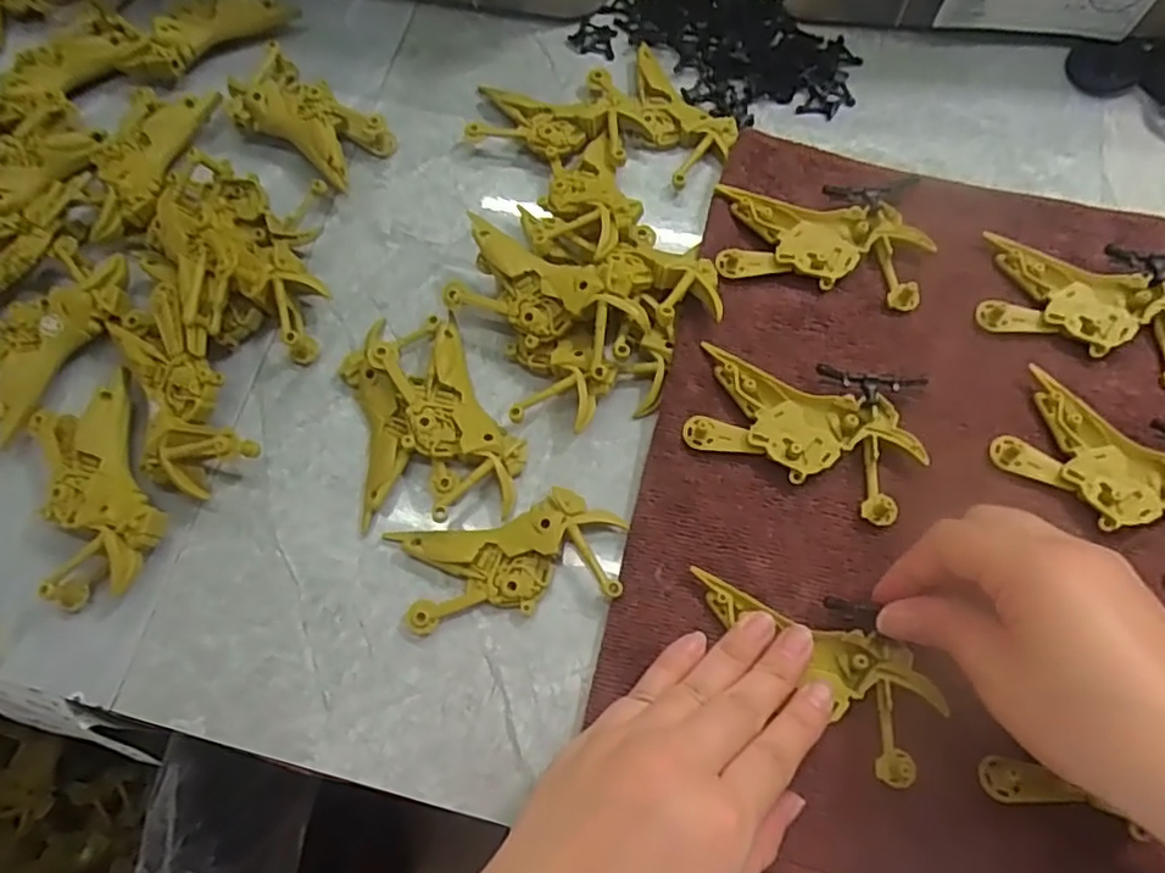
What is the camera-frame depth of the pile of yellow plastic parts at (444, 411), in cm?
34.0
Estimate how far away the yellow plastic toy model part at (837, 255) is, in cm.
36.1
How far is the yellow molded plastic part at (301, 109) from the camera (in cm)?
40.2
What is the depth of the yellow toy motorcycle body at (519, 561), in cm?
31.6
